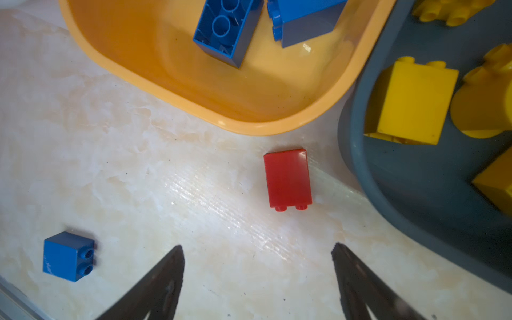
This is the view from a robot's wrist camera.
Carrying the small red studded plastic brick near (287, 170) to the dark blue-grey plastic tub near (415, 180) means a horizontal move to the right in the frame.
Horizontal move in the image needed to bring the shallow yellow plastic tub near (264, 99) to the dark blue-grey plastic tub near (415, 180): right.
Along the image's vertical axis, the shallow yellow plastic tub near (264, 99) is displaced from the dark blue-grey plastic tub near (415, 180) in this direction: up.
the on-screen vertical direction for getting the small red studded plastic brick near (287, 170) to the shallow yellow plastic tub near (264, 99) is up
